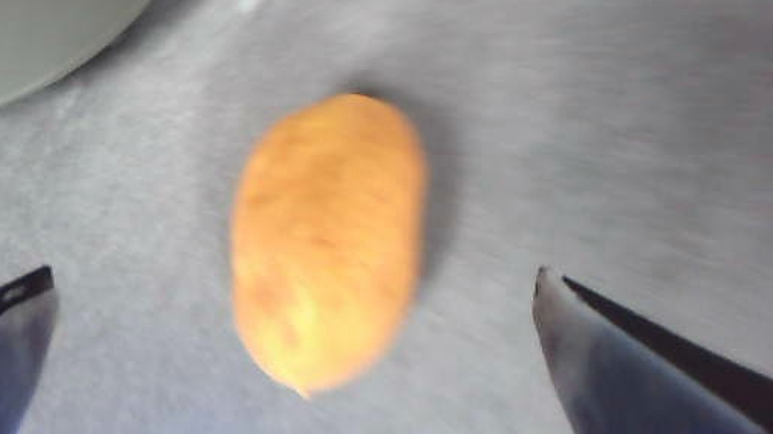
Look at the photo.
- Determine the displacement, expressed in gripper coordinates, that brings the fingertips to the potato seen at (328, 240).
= right by 0.4 inches / down by 1.0 inches / forward by 2.5 inches
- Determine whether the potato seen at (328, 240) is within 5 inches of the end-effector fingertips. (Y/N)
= Y
